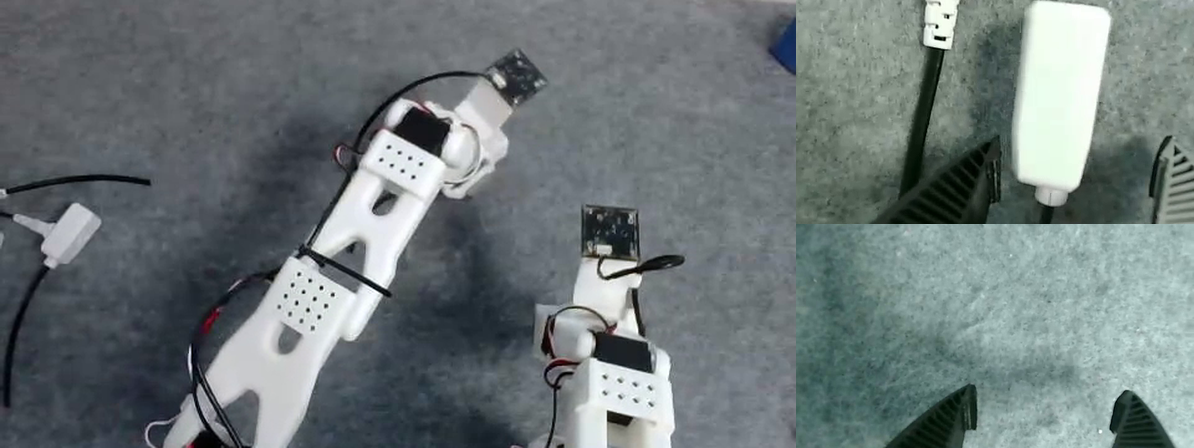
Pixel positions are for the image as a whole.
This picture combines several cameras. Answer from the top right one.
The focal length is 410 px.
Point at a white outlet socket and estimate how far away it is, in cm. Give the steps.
Position in the image: (1059, 92)
Endpoints: (1040, 186), (1070, 4)
Span in pixels = sqrt((1070 - 1040)^2 + (186 - 4)^2) = 184 px
True span ≈ 5.0 cm
Depth = focal length * true span / span in pixels = 410 * 5.0 / 184 = 11.1 cm
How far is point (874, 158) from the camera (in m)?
0.145
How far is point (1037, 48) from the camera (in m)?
0.110
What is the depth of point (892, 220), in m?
0.093
